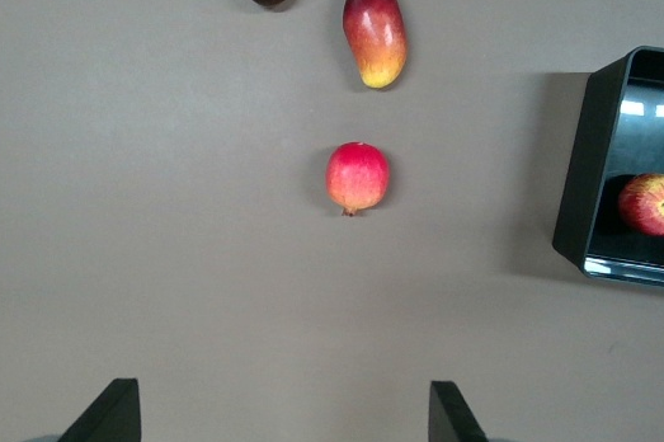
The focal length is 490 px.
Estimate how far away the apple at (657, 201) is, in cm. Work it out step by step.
Physical size: about 7.0 cm
Opposite edges: (657, 173), (657, 235)
Size in the image = 235 - 173 = 62 px
Distance from the camera = focal length * physical size / size in the image = 490 * 7.0 / 62 = 55.3 cm
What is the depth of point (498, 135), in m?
0.608
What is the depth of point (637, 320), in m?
0.631
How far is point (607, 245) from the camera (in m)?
0.618
